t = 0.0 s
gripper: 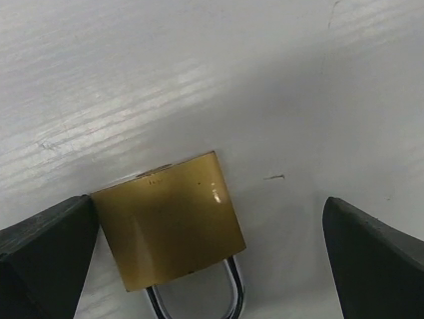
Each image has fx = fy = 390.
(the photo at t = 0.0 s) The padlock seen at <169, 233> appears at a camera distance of 14.7 cm.
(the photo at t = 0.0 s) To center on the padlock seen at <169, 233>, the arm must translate left.
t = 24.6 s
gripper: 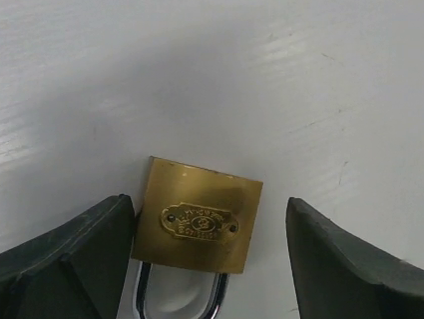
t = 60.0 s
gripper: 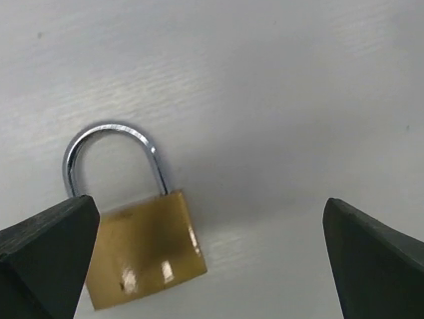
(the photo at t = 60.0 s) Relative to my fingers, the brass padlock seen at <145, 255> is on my left.
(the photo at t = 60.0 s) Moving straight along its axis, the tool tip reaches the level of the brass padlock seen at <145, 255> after 1.4 cm.
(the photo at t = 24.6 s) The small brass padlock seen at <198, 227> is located 1.2 cm from the end effector's fingertips.
